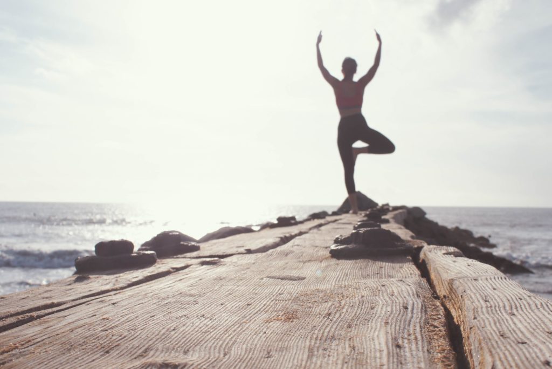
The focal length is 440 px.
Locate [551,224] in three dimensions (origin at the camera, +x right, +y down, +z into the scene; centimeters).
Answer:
(3388, 493, 5391)

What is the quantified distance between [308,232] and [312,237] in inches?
21.2

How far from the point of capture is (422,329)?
3.78 feet

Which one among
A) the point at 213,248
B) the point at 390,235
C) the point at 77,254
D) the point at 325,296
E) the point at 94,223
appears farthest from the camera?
the point at 94,223

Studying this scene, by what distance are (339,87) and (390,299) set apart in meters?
4.68

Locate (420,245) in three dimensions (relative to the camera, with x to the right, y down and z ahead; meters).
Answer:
(0.96, 0.40, 2.92)

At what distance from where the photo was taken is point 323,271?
6.98 feet

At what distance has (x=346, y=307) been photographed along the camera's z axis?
55.6 inches

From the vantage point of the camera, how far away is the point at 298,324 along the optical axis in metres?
1.25

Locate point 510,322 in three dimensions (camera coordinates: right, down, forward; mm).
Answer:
(552, 325, 1031)

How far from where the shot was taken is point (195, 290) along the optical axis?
1.76m

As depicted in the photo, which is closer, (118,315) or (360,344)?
(360,344)

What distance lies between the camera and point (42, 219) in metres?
55.7

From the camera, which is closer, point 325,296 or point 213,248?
point 325,296

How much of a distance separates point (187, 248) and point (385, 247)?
1574mm

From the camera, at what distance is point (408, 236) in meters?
3.86

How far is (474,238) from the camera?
2095 cm

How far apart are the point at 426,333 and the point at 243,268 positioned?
1.30m

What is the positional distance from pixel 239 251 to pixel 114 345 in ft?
6.18

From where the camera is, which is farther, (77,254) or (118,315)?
(77,254)

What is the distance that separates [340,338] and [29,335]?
900 mm

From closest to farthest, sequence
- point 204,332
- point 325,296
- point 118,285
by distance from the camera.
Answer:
point 204,332
point 325,296
point 118,285

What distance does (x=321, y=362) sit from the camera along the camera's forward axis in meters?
0.96
